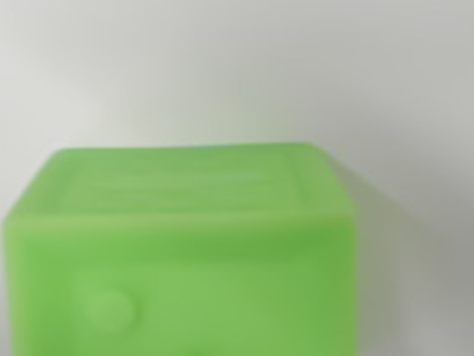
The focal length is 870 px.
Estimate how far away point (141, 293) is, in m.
0.127
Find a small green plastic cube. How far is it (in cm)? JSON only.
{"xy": [182, 279], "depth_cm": 12.7}
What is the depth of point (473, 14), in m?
0.168
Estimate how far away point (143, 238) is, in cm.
12.5
